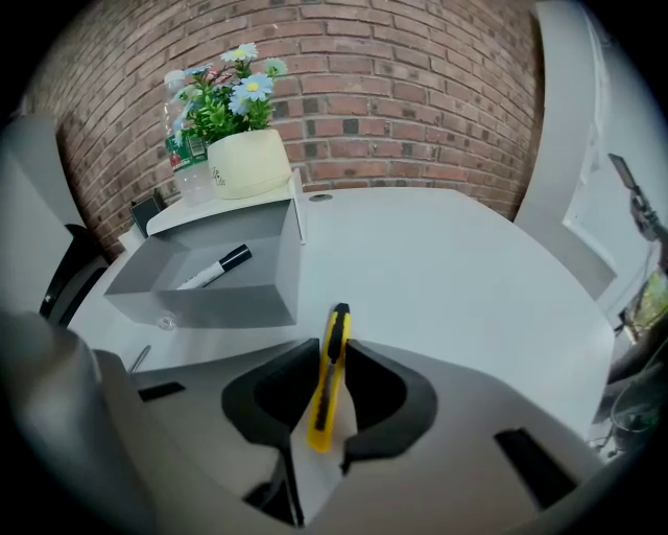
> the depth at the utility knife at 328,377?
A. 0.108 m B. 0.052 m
A. 0.108 m
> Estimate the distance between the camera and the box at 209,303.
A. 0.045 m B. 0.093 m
B. 0.093 m
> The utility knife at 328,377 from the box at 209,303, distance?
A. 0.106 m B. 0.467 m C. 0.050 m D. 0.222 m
A. 0.106 m
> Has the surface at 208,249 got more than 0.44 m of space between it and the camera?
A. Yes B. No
B. No
